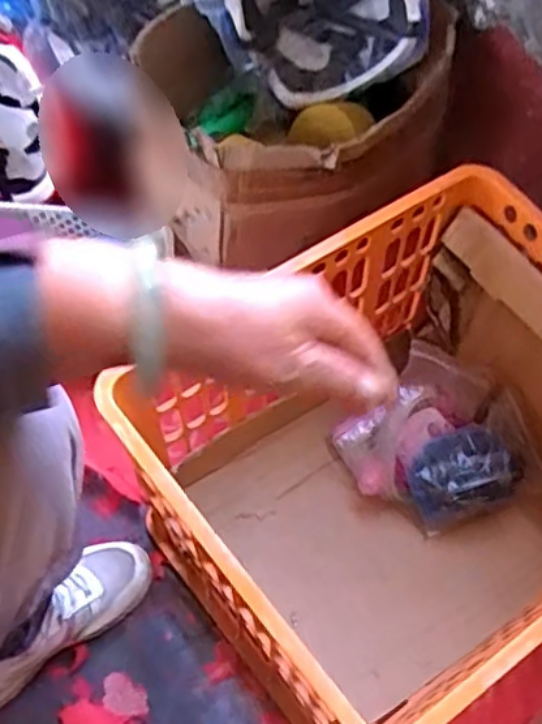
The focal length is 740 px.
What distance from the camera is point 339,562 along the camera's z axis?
0.828 m

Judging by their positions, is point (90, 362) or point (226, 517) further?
point (226, 517)

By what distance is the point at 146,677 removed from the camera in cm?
77.5

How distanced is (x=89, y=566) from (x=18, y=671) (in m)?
0.126

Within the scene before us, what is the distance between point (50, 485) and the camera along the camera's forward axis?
0.462 metres

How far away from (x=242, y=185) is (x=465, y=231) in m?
0.240

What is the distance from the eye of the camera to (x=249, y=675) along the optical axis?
766mm

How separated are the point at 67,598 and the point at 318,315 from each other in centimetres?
53.4

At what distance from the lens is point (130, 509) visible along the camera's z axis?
34.41 inches

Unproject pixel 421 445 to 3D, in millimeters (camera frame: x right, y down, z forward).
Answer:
(178, 100, 857)

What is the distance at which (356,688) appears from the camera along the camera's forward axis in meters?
0.729

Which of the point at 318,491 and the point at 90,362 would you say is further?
the point at 318,491

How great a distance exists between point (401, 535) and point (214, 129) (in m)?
0.542

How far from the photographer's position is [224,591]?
2.322 ft

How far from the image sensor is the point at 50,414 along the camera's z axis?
44.2cm

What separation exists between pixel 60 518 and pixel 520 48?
76.0 centimetres

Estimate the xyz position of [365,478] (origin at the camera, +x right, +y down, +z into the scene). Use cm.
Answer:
(11.2, 13.9, 86.0)

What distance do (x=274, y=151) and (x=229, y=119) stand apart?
0.181 metres

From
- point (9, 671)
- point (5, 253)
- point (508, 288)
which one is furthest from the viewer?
point (508, 288)

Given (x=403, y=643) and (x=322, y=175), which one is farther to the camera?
(x=322, y=175)

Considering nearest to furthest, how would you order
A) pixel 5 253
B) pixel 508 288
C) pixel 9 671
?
pixel 5 253
pixel 9 671
pixel 508 288

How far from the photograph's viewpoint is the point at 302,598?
790mm

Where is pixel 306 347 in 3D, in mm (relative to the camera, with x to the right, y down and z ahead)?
(18, -5, 357)
